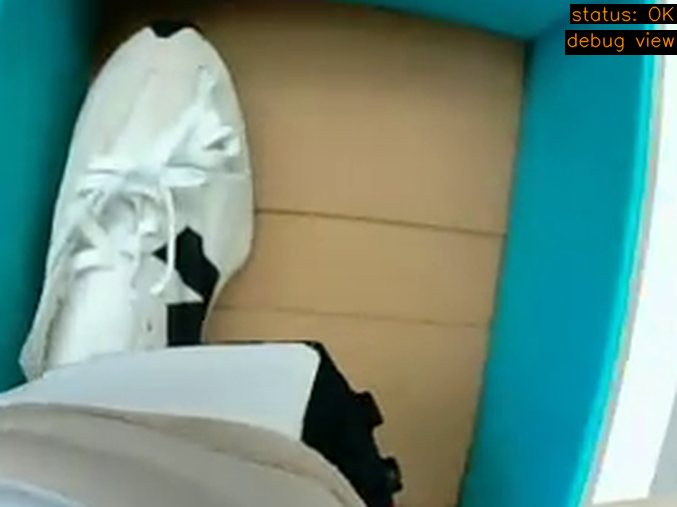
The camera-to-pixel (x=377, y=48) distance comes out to 331 millimetres.
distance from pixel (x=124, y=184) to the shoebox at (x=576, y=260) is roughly 223 millimetres
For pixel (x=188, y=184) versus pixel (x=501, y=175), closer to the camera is pixel (x=188, y=184).
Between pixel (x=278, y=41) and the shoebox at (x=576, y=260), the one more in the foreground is the shoebox at (x=576, y=260).
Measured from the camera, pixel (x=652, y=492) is 1218 millimetres away.
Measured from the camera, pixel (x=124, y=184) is 233 millimetres away.
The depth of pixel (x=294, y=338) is 339 millimetres.
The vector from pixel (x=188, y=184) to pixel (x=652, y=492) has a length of 1541 millimetres.
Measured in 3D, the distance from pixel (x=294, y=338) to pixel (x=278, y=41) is 194 millimetres.
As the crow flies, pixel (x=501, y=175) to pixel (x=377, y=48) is 117 millimetres.
